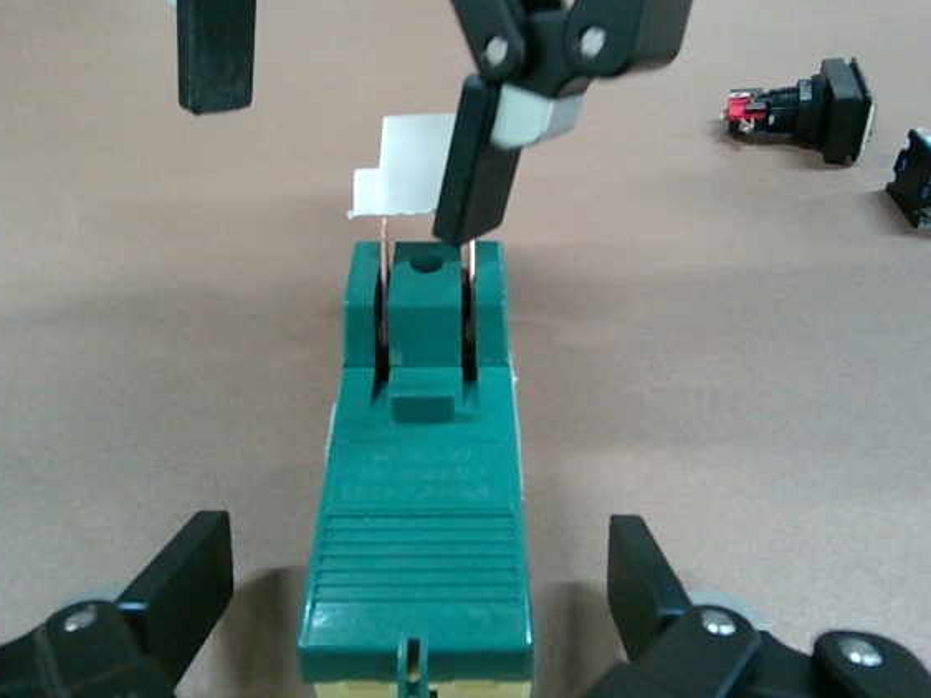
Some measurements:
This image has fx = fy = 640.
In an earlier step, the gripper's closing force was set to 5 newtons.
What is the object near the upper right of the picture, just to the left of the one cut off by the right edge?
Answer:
It appears to be a black electrical push-button component with a red part at its rear.
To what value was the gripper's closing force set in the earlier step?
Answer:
5 newtons
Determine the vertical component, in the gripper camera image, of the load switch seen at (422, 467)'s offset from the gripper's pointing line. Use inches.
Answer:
1.1 inches up
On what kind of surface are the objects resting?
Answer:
A plain, flat, brownish-grey surface
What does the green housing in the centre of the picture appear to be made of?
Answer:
The green housing appears to be made of plastic.
